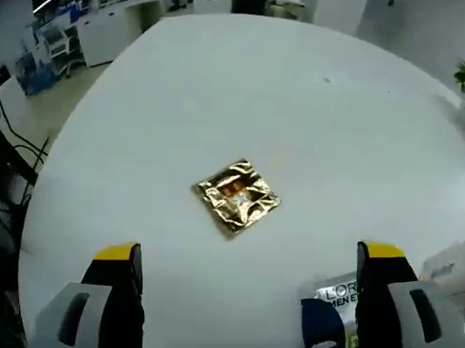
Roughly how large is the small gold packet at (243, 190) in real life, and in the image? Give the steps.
True size ~ 5.9 cm
Endpoints: (212, 212), (262, 178)
Apparent size = sqrt((262 - 212)**2 + (212 - 178)**2) = 60 px
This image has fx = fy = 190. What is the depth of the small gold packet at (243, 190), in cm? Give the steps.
Distance from the camera = focal length * true size / apparent size = 190 * 5.9 / 60 = 18.7 cm
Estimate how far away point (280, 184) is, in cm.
19.2
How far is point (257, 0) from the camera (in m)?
2.18
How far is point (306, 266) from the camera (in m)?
0.15
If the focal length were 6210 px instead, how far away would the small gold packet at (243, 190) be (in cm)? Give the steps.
Distance from the camera = focal length * true size / apparent size = 6210 * 5.9 / 60 = 610.6 cm
